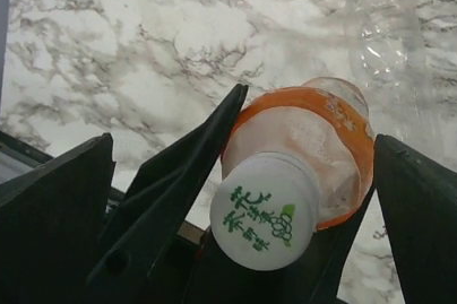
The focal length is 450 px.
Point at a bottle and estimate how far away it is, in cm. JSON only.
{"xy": [296, 159], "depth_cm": 12.9}
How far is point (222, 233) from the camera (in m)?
0.123
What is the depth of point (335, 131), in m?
0.161
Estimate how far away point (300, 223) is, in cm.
11.9
